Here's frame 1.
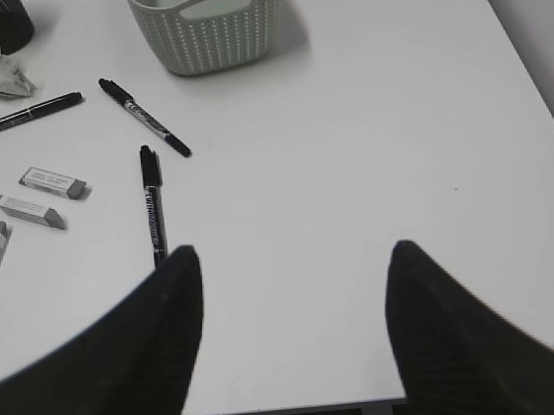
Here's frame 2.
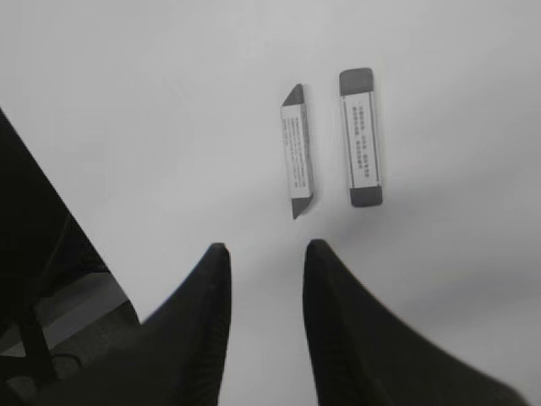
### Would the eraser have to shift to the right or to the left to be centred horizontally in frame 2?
left

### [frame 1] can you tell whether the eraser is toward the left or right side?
left

